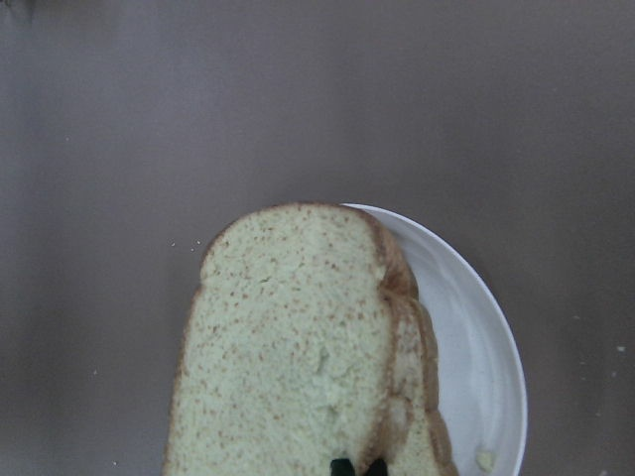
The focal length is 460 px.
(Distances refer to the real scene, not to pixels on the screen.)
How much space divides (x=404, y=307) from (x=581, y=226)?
0.130 m

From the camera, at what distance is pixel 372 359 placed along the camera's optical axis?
14.4cm

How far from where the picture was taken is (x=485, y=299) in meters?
0.226

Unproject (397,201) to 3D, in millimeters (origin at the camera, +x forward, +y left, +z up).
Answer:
(277, -47, 21)

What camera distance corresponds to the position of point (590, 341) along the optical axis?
0.222 metres

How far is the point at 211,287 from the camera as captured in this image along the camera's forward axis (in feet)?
0.602

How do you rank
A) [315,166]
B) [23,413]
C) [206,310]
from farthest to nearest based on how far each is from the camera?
[23,413] > [315,166] > [206,310]

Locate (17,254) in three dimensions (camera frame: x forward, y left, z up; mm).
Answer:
(516, 340, -20)

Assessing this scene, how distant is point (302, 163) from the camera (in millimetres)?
315

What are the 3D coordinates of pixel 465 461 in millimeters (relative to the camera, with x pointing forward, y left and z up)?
(243, -78, -119)

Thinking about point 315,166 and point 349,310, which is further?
point 315,166

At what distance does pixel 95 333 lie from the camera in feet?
1.415

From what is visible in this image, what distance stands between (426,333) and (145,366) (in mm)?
258

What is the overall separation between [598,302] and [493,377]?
62 mm

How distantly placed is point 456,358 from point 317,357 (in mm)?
126

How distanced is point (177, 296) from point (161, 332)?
3.6cm

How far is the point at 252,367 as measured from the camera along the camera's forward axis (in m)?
0.163

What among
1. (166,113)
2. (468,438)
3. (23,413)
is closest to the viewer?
(468,438)

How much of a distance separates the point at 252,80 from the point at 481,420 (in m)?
0.272

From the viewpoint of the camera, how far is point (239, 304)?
17.4 centimetres

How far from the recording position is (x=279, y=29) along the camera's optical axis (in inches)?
13.05

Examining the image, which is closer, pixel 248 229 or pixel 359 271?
pixel 359 271
